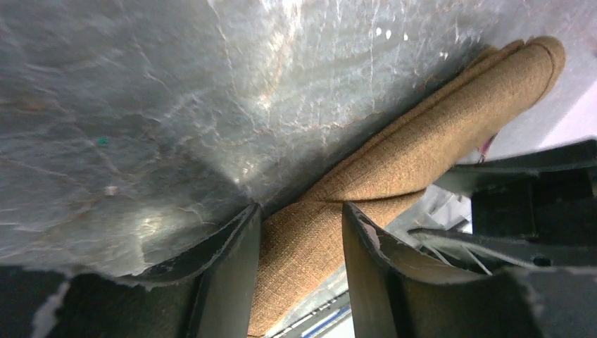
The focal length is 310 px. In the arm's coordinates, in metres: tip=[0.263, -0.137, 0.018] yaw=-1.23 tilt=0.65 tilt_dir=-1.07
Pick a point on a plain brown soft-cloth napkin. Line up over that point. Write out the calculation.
Plain brown soft-cloth napkin: pixel (380, 179)
Spot straight below the gripper: (299, 207)
Offset right in the picture ≈ 0.044 m
Offset up in the picture ≈ 0.002 m
Picture right, in the arm's axes = (cos(yaw), sin(yaw)) = (cos(-1.23), sin(-1.23)) = (0.334, -0.942)
Picture up, in the arm's axes = (-sin(yaw), cos(yaw)) = (0.942, 0.334)
Move = offset right × picture right + offset up × picture up = 0.044 × (0.334, -0.942) + 0.002 × (0.942, 0.334) = (0.017, -0.041) m
New position = tip + move = (0.263, -0.137) + (0.017, -0.041) = (0.280, -0.178) m
Distance to move = √(0.017² + (-0.041)²) = 0.044 m
Lined up before moving (within 0.02 m)? 0.044 ≥ 0.02, so no
